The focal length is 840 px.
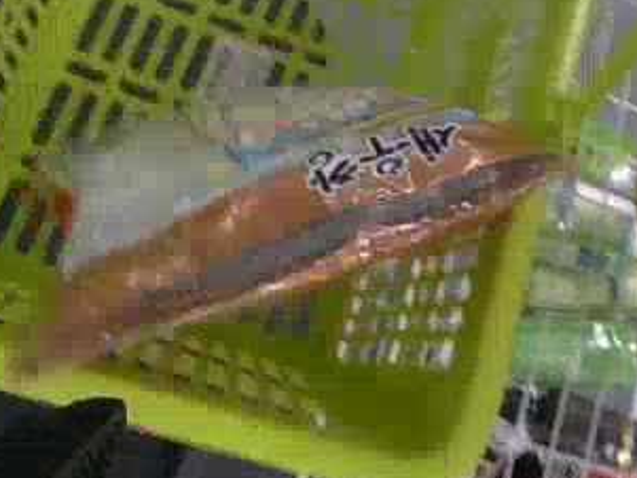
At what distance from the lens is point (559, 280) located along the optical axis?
75.3 cm

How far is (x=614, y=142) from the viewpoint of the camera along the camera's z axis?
2.567ft

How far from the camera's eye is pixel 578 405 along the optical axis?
0.740 m

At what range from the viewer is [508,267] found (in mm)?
321

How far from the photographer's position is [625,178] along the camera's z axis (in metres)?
0.784

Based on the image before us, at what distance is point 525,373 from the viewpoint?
2.443ft

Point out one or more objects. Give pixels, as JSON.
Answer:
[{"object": "brown snack bag", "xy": [318, 210]}, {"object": "green basket", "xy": [456, 443]}]

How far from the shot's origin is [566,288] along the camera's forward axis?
0.753 m

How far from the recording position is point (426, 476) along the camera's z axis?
0.306 metres
